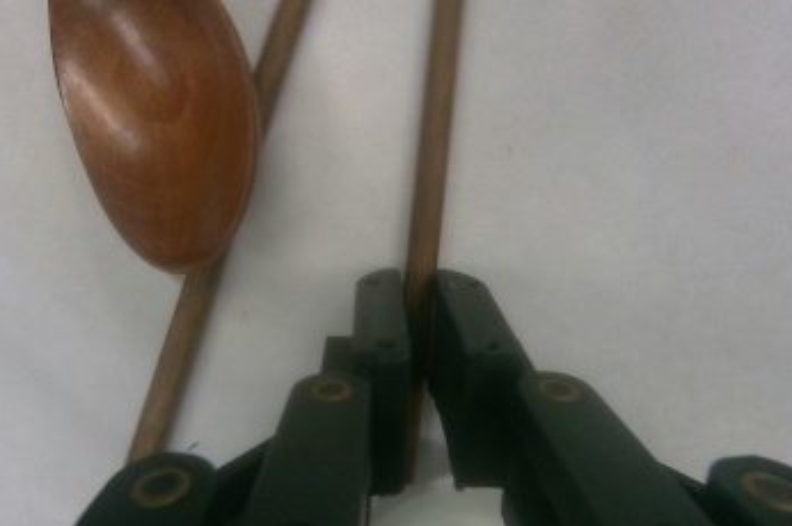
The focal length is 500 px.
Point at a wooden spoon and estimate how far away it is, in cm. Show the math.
Location: (156, 85)
Edge pixels: (74, 136), (257, 136)
Size in pixels = 257 - 74 = 183 px
True size ~ 3.3 cm
Distance from the camera = focal length * true size / size in pixels = 500 * 3.3 / 183 = 9.0 cm
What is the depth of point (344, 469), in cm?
5.5
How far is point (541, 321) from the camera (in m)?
0.108
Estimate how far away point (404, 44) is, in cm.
10.2
